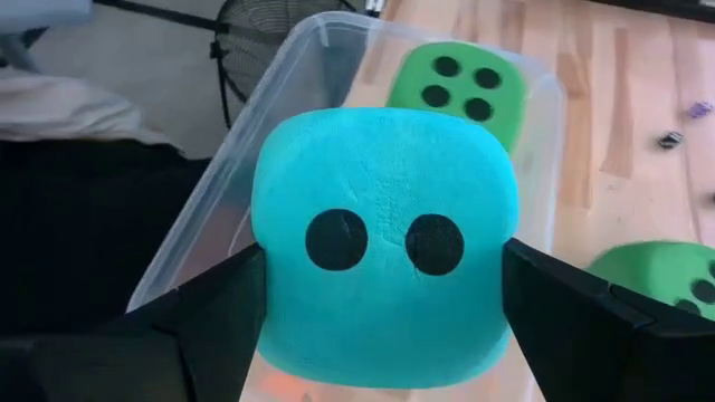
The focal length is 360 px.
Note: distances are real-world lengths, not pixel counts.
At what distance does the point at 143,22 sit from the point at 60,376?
2055 millimetres

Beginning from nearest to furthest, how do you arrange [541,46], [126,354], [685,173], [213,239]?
[126,354] < [213,239] < [685,173] < [541,46]

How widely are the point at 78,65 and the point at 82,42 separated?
138mm

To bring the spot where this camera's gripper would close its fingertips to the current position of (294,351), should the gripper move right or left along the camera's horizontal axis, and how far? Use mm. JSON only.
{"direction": "left", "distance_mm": 28}

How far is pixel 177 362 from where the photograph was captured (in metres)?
0.059

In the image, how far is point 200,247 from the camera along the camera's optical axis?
19.6 centimetres

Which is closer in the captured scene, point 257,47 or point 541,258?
point 541,258

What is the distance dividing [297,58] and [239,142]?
7.8 cm

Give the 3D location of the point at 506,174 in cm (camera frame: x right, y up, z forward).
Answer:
(4.3, 0.7, 10.4)

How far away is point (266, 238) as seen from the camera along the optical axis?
0.326 feet

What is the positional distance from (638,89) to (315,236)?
19.66 inches

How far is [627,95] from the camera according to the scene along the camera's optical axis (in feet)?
1.393

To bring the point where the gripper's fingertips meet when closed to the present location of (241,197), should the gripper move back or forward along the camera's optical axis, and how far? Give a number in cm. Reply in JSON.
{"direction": "forward", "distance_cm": 11.1}

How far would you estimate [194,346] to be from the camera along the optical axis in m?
0.064

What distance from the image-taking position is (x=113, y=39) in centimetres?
161.3

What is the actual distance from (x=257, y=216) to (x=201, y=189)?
0.116 m

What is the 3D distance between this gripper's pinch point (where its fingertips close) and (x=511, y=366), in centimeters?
25.2

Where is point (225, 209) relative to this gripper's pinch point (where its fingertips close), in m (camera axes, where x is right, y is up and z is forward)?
(-0.085, 0.012, 0.099)

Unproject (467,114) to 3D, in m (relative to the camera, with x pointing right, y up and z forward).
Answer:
(0.065, 0.049, 0.209)

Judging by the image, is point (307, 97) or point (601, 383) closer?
point (601, 383)

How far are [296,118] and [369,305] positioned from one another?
0.057 m

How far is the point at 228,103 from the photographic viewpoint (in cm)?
135.3

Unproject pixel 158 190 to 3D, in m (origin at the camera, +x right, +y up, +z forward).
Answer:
(-0.308, 0.013, 0.566)

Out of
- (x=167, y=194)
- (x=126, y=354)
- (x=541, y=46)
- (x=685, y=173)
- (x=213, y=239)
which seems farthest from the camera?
(x=167, y=194)

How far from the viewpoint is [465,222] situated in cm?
10.1

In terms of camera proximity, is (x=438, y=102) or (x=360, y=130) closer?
(x=360, y=130)

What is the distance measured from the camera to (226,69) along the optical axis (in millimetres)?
1244
